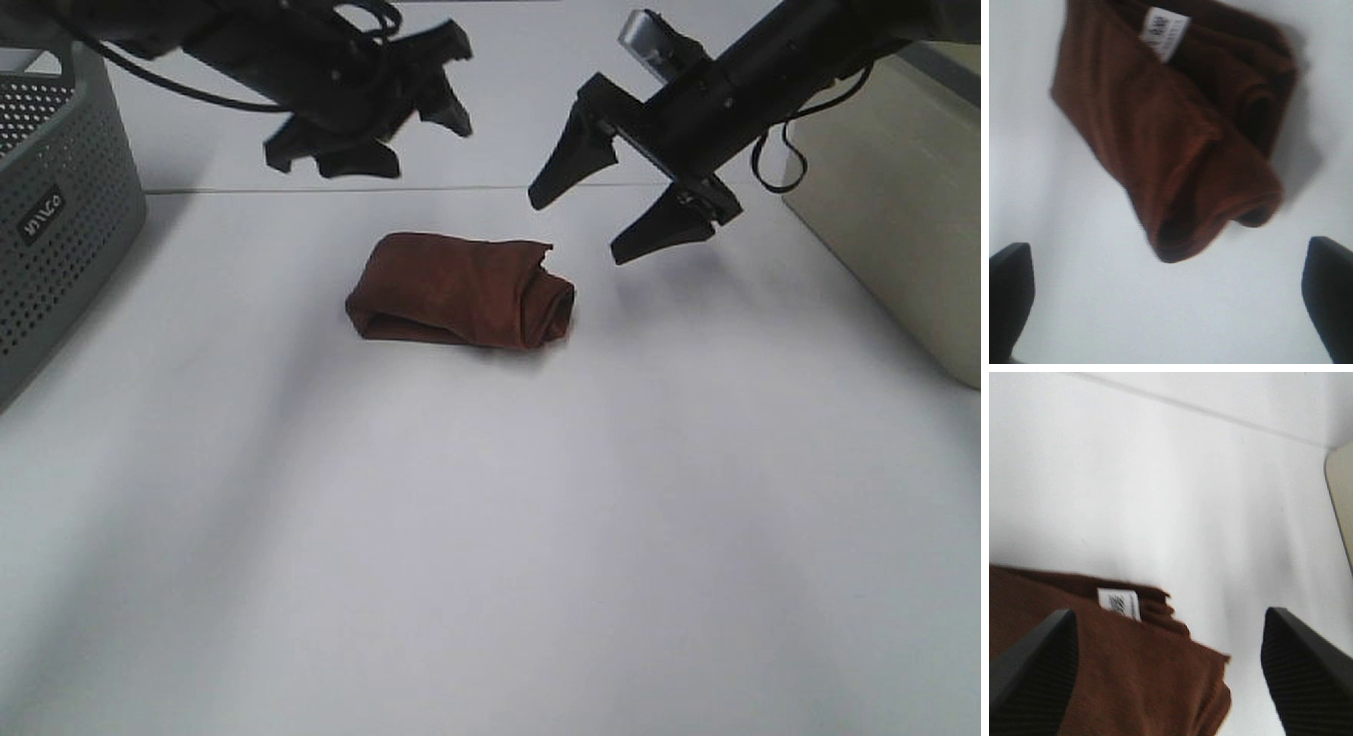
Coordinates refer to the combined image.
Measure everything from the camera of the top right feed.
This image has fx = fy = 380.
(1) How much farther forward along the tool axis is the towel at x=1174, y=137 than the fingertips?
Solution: ~6.5cm
